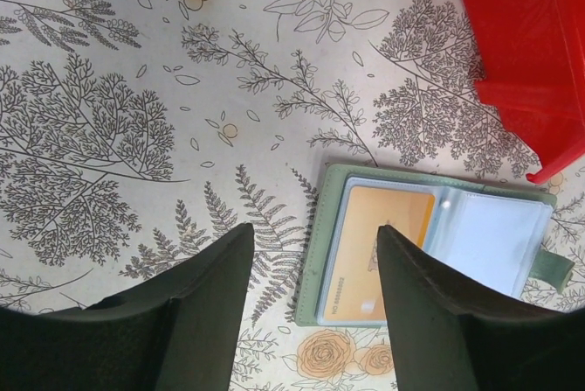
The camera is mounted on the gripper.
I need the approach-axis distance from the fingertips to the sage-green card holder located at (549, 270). roughly 3.4 cm
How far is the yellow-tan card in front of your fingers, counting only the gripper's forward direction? roughly 4.6 cm
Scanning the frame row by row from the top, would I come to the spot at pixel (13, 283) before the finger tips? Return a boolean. false
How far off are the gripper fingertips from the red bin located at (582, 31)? roughly 12.2 cm
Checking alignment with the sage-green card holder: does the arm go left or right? right
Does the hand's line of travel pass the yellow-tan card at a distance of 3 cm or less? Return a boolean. false
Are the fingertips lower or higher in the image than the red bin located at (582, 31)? lower
